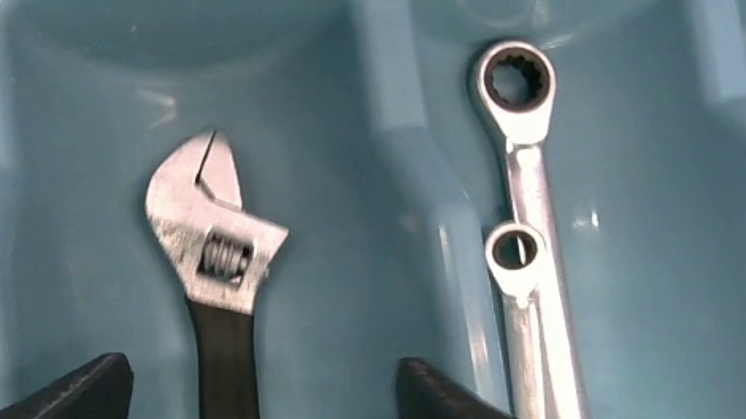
**I need the approach-axis distance from the fingertips to the black-handled adjustable wrench seen at (215, 248). (Unit: millimetres) Digits only.**
61

**Does the end effector need a leftward or rightward shift to align with the black-handled adjustable wrench seen at (215, 248)?**
left

